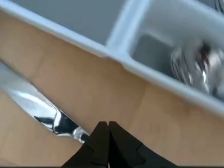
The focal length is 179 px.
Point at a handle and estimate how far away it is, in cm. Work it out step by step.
Position in the image: (78, 133)
Endpoints: (20, 107), (37, 88)
Span in pixels = sqrt((37 - 20)**2 + (107 - 88)**2) = 25 px
Physical span ~ 2.1 cm
Distance = focal length * physical span / span in pixels = 179 * 2.1 / 25 = 15.0 cm
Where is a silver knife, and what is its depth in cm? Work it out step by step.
Position in the image: (25, 101)
Endpoints: (20, 107), (37, 88)
Span in pixels = sqrt((37 - 20)**2 + (107 - 88)**2) = 25 px
Physical span ~ 2.1 cm
Distance = focal length * physical span / span in pixels = 179 * 2.1 / 25 = 15.0 cm
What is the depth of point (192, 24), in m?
0.135
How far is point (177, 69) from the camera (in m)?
0.141
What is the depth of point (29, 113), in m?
0.157
